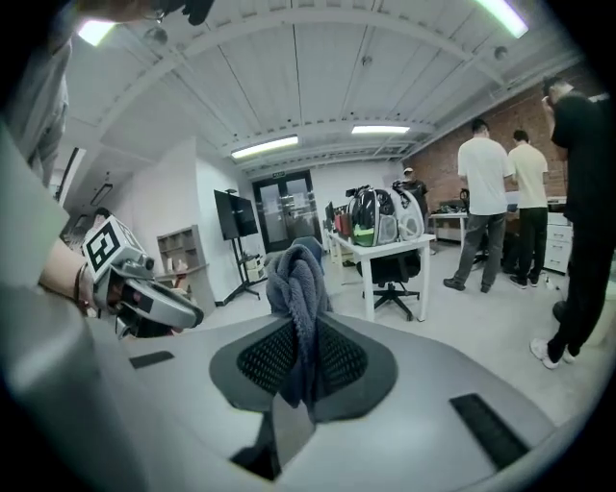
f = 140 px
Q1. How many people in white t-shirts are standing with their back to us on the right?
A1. There is one.

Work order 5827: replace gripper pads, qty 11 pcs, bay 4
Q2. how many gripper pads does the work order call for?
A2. 11 pcs

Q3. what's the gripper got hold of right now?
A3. a dark blue-grey cloth

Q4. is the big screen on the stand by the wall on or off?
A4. off, it's dark

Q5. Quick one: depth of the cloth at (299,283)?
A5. ~0.3 ft

